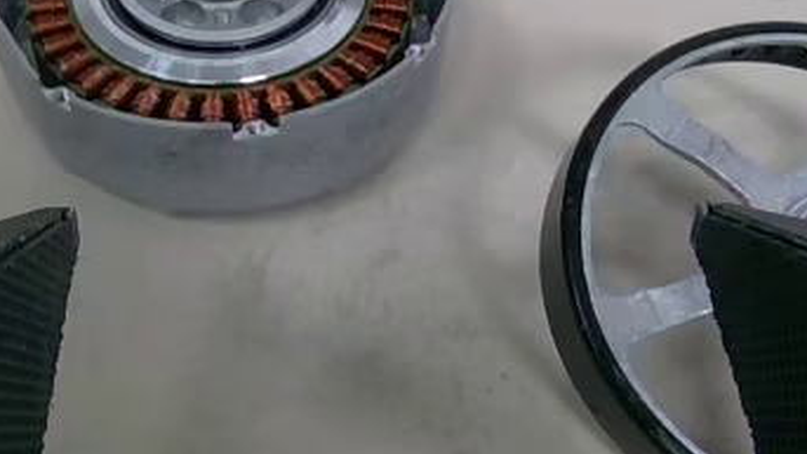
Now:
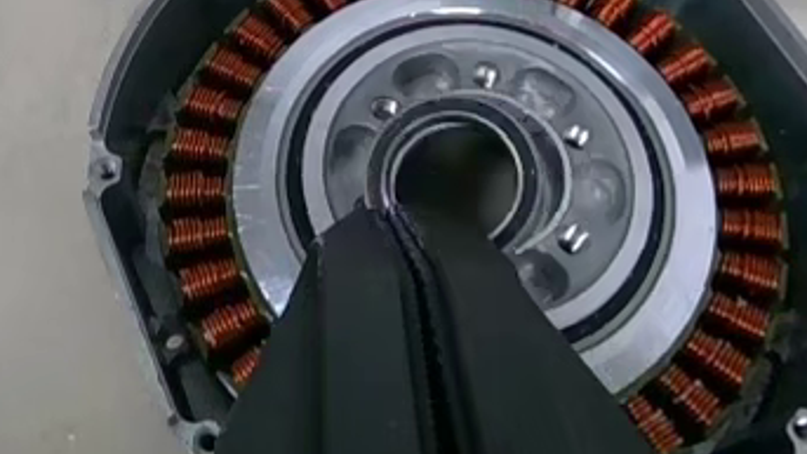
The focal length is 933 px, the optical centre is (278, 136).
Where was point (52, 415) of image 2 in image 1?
out of view
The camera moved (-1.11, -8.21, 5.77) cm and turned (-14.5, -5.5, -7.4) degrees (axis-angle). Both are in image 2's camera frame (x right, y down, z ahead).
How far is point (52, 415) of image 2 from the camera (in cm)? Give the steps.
Match in image 1: out of view, so can't triangulate
Depth by eye ~ 12.3 cm
